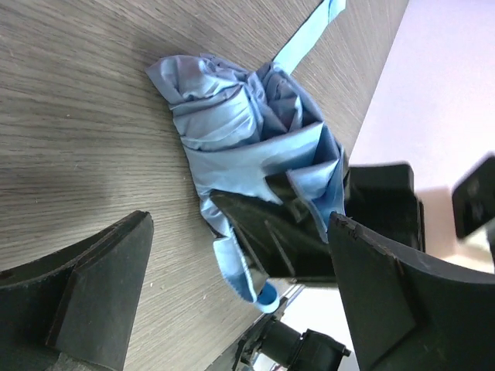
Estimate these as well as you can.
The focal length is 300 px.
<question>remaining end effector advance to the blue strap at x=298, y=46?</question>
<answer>Around 18.7 centimeters forward.</answer>
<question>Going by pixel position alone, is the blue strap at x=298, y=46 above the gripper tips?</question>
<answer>Yes.</answer>
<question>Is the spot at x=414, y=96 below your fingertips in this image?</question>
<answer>No.</answer>
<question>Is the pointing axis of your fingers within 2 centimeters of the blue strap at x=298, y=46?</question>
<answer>No.</answer>
